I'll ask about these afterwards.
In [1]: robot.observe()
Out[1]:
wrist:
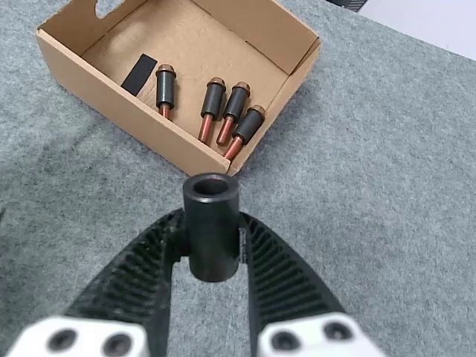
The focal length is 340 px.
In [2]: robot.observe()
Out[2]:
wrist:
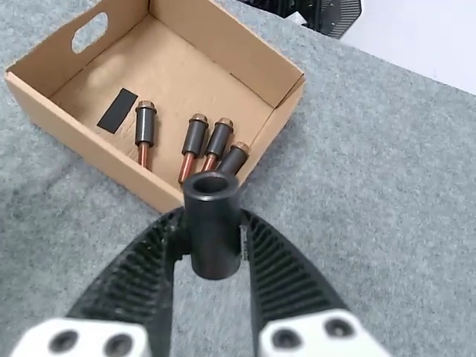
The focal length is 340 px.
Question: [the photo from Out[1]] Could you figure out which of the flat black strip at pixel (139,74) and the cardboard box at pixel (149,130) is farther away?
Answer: The flat black strip.

